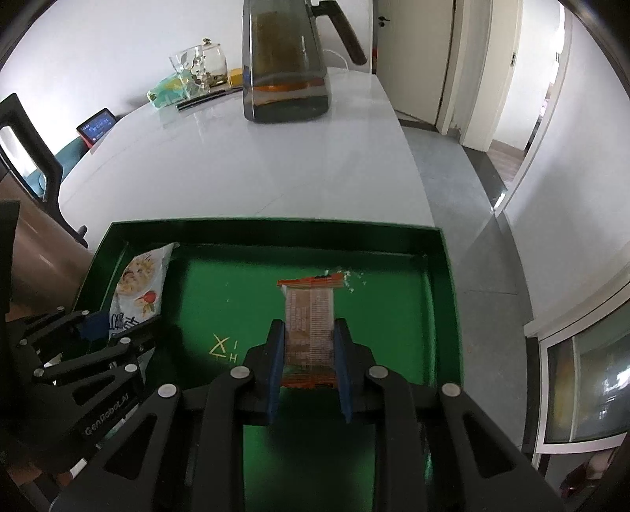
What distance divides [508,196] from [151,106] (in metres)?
1.759

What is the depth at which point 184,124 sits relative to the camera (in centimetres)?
36.0

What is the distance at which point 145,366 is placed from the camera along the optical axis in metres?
0.139

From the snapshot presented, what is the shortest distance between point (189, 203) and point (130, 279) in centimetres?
11.3

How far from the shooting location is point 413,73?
1.426 m

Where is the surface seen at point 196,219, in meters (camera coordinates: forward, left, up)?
(0.172, 0.087, 0.033)

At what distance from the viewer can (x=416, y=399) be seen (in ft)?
0.212

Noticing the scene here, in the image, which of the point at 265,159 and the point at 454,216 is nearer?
the point at 265,159

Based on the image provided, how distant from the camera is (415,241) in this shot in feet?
0.536

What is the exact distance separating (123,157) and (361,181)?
0.447 m

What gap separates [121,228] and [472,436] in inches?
11.43

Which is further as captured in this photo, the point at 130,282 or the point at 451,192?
the point at 451,192

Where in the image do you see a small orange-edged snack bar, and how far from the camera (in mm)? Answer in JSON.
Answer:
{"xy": [309, 315], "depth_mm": 118}

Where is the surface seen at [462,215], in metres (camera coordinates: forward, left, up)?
(1.191, -0.905, 0.279)

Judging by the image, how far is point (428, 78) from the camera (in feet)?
4.640

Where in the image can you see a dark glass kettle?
(283, 67)

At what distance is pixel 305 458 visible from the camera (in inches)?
4.37

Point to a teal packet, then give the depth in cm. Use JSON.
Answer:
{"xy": [169, 91], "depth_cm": 42.7}

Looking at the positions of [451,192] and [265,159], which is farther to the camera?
[451,192]

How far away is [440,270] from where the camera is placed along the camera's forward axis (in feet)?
0.483
